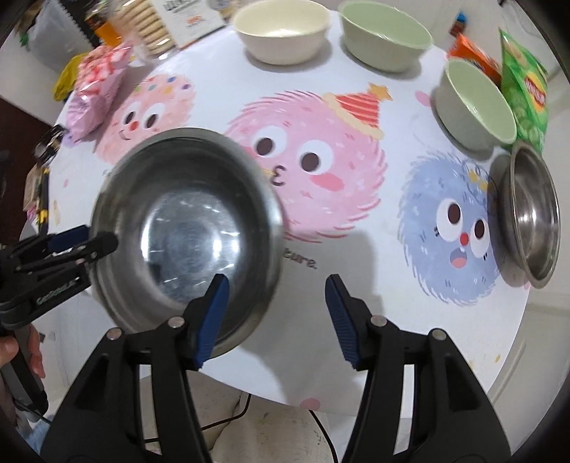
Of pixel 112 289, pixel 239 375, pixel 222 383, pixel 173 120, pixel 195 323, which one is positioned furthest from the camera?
pixel 173 120

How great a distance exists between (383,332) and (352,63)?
0.28 meters

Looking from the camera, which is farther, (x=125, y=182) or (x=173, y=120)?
(x=173, y=120)

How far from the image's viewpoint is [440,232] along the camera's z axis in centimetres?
17.3

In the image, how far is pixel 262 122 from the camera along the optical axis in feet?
0.68

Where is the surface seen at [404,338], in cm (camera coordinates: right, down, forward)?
(5.1, 4.5, 6.7)

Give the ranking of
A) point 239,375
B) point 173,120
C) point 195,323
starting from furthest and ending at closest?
point 173,120
point 239,375
point 195,323

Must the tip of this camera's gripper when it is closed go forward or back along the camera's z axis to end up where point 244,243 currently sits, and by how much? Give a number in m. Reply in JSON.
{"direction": "forward", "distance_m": 0.055}

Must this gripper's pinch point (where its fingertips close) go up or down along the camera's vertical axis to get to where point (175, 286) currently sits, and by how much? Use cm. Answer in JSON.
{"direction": "down", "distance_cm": 2.3}

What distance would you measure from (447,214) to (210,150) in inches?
9.11

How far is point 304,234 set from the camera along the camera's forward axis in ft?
0.62

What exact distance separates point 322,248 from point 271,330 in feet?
0.28

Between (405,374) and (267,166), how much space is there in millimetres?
258

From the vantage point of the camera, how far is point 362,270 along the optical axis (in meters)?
0.18

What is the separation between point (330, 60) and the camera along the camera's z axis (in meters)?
0.21

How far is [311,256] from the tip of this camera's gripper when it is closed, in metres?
0.06

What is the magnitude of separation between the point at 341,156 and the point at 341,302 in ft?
0.48

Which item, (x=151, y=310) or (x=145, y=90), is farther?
(x=145, y=90)

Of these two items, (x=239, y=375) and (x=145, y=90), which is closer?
(x=239, y=375)

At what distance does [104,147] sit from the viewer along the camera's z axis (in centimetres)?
23.3

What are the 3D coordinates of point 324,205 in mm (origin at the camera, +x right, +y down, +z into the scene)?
(43, -16, 189)

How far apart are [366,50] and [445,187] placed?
176 mm

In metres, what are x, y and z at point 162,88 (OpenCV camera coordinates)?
(-0.158, -0.188, 0.232)

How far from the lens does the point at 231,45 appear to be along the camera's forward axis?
0.754 ft

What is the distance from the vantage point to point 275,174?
19.7cm

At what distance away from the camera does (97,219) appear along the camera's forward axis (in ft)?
0.52

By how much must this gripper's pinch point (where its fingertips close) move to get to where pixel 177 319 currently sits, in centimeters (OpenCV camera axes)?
(-4.0, 0.1, -5.5)
